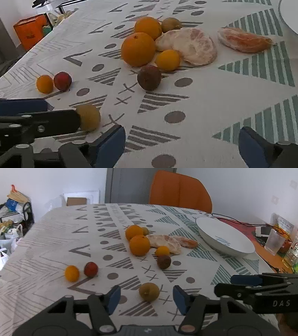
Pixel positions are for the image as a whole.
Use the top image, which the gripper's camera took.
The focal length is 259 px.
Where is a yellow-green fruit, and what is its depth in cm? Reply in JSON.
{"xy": [88, 117], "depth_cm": 22.8}
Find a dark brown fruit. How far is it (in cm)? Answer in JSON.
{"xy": [149, 77], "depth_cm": 25.8}
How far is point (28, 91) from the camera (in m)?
0.327
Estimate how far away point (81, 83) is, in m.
0.311
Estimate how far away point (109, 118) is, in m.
0.246
